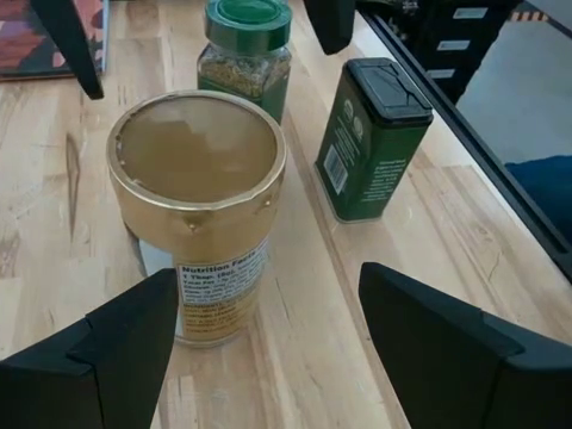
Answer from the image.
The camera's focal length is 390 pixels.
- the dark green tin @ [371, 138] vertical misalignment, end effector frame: 0.026 m up.
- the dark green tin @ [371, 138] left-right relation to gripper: Right.
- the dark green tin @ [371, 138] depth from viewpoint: 0.200 m.
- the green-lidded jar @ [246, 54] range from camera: 0.194 m.
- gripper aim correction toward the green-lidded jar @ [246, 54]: 0.005 m left and 0.067 m up.
